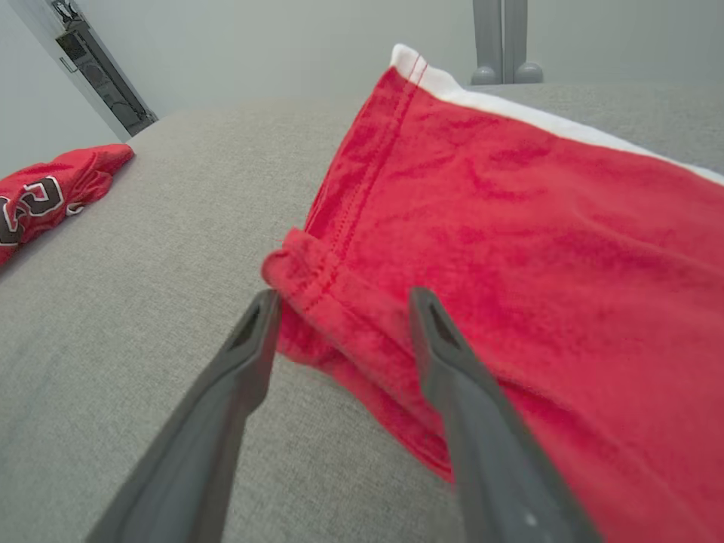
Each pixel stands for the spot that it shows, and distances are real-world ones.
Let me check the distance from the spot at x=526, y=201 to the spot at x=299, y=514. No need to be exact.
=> 6 in.
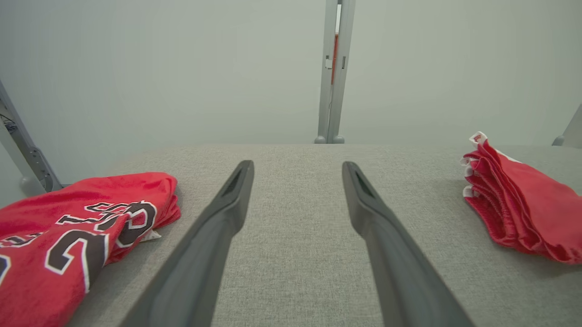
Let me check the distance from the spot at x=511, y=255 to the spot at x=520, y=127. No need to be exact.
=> 36 in.
